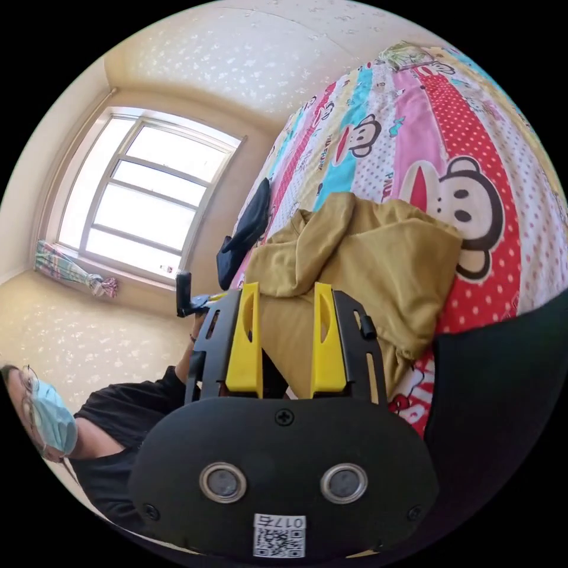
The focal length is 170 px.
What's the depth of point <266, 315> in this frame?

About 0.453 metres

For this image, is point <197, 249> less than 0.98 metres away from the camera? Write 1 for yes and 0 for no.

0

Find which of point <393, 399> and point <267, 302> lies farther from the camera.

Point <267, 302>

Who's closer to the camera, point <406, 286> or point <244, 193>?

Point <406, 286>

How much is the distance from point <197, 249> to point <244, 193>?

About 0.802 metres

